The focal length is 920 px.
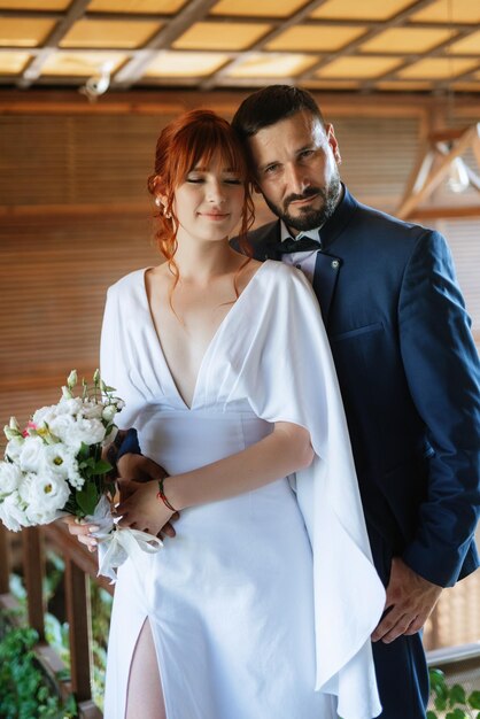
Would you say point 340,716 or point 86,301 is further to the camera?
point 86,301

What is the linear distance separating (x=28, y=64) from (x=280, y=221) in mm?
4854

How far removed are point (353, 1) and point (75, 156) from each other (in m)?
2.75

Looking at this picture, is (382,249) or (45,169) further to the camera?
(45,169)

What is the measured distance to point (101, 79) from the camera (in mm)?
6387

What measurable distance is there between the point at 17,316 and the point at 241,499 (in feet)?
19.0

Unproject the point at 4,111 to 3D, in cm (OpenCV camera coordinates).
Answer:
(-179, -188, 697)

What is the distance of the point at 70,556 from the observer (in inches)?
123

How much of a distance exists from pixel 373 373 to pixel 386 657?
0.60 m

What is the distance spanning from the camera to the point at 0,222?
7152mm

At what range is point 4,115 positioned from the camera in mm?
7000

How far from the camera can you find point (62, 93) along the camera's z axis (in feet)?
23.2

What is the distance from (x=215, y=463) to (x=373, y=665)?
53cm

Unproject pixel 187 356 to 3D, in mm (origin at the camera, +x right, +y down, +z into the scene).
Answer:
(-105, -6, 1844)

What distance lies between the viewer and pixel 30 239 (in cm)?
728

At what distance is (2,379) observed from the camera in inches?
285

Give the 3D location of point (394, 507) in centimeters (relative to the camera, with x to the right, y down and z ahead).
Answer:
(31, 30, 187)

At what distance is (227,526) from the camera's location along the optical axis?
5.86ft

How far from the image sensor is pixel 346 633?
1.77m

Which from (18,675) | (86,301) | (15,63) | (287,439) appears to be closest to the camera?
(287,439)

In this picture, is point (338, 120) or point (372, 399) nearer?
point (372, 399)

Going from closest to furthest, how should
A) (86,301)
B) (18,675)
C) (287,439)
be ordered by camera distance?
(287,439), (18,675), (86,301)

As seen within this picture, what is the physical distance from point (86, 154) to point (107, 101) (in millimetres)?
442
